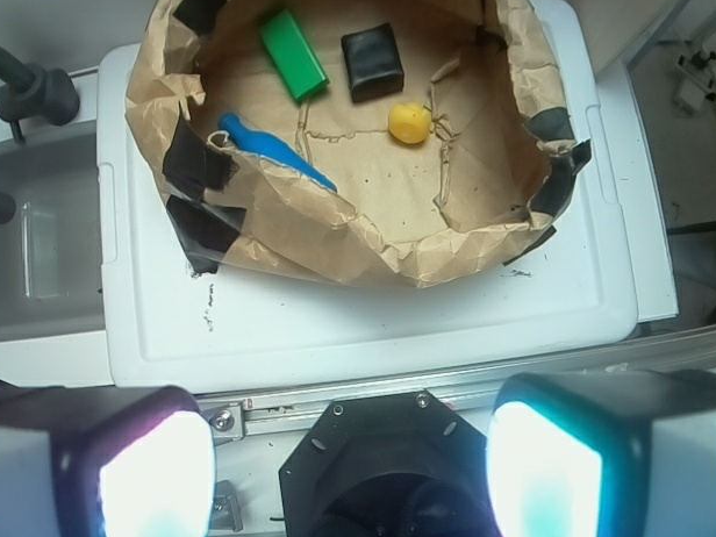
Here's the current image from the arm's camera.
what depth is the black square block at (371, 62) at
I'd say 28.6 cm.

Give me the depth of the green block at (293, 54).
About 28.5 cm from the camera.

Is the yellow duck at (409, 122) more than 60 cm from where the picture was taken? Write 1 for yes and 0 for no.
0

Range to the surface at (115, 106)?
30.5 cm.

